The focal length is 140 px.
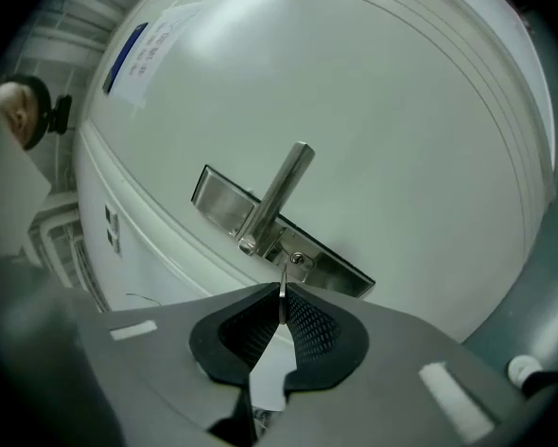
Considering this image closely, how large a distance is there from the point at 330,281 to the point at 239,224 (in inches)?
6.38

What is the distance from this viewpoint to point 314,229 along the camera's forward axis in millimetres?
193

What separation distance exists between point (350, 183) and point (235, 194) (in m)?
0.152

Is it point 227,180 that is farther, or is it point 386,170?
point 227,180

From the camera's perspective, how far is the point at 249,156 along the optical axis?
180mm

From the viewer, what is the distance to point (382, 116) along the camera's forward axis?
129 millimetres

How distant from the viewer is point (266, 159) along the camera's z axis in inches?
6.98

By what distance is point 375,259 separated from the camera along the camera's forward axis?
0.187 metres

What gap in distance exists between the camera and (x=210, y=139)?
183mm

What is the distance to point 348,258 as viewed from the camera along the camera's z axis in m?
0.195

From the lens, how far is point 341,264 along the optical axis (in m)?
0.192

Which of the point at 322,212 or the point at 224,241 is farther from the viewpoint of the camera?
the point at 224,241

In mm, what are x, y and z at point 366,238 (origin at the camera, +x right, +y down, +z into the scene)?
(123, 21, 181)

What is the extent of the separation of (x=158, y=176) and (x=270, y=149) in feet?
0.741

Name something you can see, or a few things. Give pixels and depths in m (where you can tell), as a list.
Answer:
- key blade (282, 284)
- keyhole (296, 259): 0.202 m

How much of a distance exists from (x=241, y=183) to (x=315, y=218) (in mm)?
113

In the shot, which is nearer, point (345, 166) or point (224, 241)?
point (345, 166)

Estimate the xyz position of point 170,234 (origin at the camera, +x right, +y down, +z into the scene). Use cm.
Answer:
(-21.8, 2.3, 25.1)
